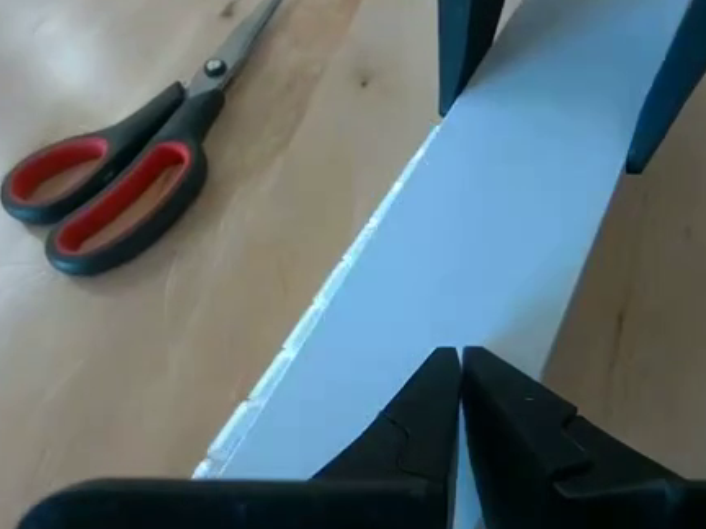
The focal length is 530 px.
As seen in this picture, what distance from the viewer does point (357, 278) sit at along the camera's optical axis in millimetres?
121

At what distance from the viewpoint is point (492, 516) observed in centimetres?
7.9

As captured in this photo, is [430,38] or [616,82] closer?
[616,82]

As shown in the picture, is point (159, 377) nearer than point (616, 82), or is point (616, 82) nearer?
point (616, 82)

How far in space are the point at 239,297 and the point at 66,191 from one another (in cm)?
8.7

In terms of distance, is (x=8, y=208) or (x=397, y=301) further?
(x=8, y=208)

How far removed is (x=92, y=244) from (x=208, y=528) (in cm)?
20.0

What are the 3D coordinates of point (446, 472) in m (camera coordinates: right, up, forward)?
(0.011, -0.024, 0.060)

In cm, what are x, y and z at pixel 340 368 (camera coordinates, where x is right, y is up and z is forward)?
(-0.2, -2.2, 11.1)

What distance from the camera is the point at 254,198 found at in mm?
219

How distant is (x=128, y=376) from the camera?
0.180 meters

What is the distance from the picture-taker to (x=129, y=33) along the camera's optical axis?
299mm

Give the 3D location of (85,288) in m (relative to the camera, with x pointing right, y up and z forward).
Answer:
(-0.097, -0.009, 0.203)

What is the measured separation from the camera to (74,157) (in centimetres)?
23.6

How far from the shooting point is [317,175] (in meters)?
0.222

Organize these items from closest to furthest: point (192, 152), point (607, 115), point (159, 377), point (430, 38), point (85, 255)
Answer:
point (607, 115), point (159, 377), point (85, 255), point (192, 152), point (430, 38)

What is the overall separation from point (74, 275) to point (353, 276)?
133 mm

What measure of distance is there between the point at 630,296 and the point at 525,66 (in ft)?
0.276

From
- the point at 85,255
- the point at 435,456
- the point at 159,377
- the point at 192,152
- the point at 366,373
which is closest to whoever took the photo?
the point at 435,456

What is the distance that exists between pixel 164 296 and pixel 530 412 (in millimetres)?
155

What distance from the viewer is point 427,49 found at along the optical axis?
26.1cm

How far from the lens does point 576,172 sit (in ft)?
0.416

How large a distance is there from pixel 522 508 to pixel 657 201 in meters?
0.168
